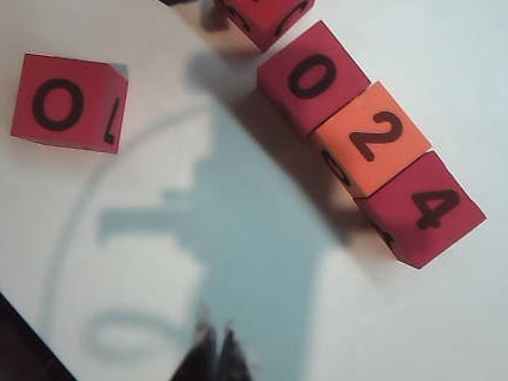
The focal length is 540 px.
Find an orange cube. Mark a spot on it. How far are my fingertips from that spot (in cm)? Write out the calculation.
Where the fingertips would meet: at (217, 343), depth ~ 9.6 cm
Orange cube: at (369, 141), depth ~ 32.3 cm
Ahead = object depth - fingertip depth = 32.3 - 9.6 = 22.7 cm
Right of the fingertips ~ 6.9 cm
Down from the fingertips ~ -3.2 cm
Straight-line distance = sqrt(ahead**2 + right**2 + down**2) = sqrt(22.7**2 + 6.9**2 + (-3.2)**2) = 23.9 cm
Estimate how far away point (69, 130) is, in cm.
32.0
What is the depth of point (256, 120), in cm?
37.4
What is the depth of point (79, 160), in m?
0.37
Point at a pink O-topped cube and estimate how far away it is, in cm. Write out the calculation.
Location: (311, 77)
Opposite edges: (276, 106), (345, 51)
Apparent size = sqrt((345 - 276)**2 + (106 - 51)**2) = 88 px
Real size ~ 5.4 cm
Distance = focal length * real size / apparent size = 540 * 5.4 / 88 = 33.1 cm
